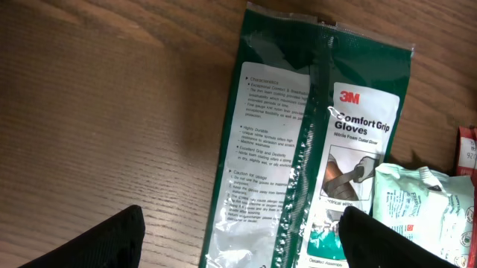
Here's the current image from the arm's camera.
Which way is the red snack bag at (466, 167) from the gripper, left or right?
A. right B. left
A
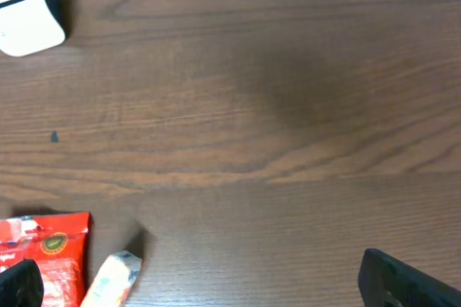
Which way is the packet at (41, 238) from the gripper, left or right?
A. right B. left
B
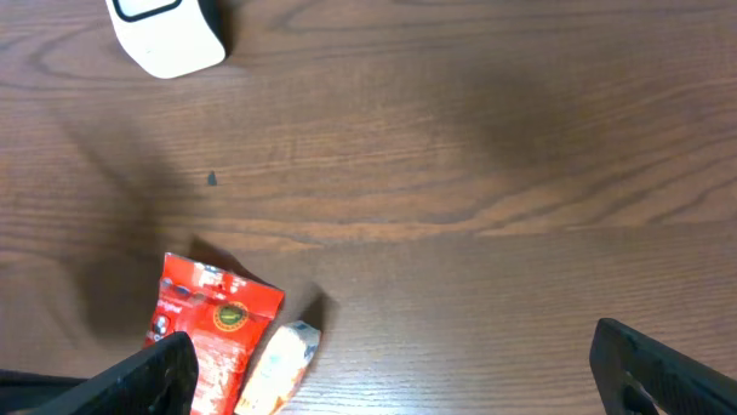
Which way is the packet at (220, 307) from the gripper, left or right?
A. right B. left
B
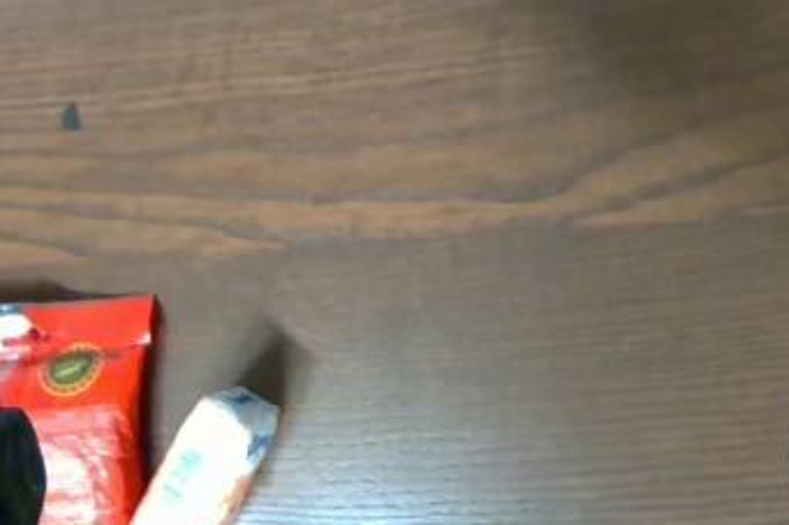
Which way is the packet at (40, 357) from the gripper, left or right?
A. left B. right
A
